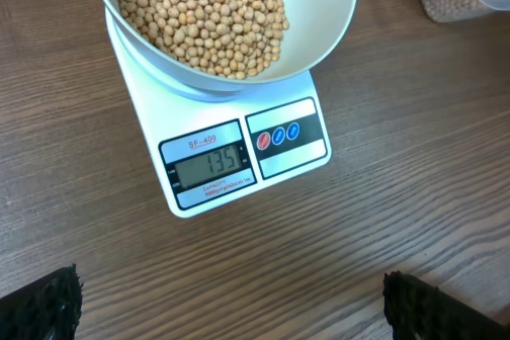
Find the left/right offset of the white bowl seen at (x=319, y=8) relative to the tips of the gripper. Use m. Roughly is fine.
right by 0.06 metres

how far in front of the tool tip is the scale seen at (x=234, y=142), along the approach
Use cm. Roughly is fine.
18 centimetres

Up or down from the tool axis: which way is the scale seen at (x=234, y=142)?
down

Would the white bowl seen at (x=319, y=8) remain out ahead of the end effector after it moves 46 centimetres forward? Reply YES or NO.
NO

